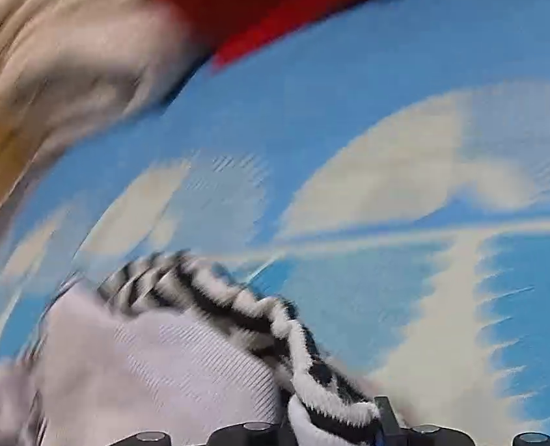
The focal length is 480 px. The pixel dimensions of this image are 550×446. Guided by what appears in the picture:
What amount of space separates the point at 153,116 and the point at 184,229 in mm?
419

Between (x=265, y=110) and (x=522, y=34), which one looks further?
(x=265, y=110)

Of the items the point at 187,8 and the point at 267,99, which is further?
the point at 187,8

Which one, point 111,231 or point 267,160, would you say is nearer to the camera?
point 267,160

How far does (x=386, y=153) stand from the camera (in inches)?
13.68

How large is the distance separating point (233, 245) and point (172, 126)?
0.366 metres

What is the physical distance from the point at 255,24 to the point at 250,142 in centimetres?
33.6

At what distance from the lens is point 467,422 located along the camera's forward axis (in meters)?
0.168

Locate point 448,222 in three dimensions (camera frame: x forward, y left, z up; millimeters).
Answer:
(265, -97, 2)

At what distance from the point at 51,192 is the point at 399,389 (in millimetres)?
837

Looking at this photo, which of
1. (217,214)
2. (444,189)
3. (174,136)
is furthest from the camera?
(174,136)

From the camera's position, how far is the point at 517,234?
231mm

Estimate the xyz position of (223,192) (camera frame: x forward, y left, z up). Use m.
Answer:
(0.444, 0.047, 0.028)

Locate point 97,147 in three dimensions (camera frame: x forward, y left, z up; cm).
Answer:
(87.9, 33.5, 14.9)

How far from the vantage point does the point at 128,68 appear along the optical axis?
2.631 feet

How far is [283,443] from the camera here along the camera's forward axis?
0.093 meters

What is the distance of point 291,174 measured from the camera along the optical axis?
0.401 meters

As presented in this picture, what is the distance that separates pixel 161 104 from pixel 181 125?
7.08 inches

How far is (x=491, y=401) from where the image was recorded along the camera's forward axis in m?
0.169

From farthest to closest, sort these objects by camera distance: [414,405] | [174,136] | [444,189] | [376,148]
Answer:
1. [174,136]
2. [376,148]
3. [444,189]
4. [414,405]

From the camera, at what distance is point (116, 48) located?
77.6cm

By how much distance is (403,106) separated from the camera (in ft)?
1.257

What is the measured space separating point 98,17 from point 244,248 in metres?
0.675
